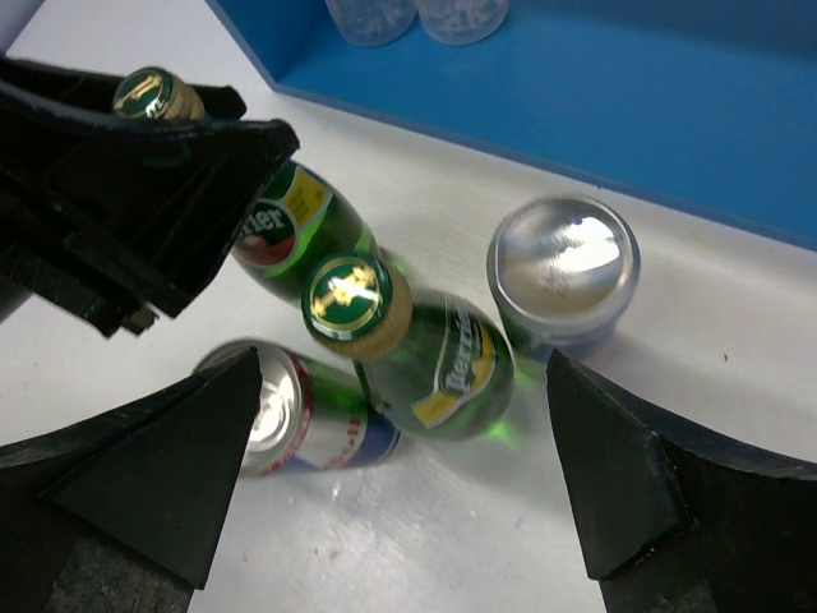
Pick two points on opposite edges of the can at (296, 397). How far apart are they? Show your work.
Real size ~ 4.9 cm
Endpoints: (293, 351), (303, 470)
Size in the image = sqrt((303 - 293)**2 + (470 - 351)**2) = 119 px
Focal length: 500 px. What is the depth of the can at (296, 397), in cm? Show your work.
Distance = focal length * real size / size in the image = 500 * 4.9 / 119 = 20.6 cm
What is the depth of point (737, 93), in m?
0.299
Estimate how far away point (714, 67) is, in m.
0.307
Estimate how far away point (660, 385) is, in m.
0.274
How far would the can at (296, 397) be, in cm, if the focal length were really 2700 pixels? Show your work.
Distance = focal length * real size / size in the image = 2700 * 4.9 / 119 = 111.2 cm
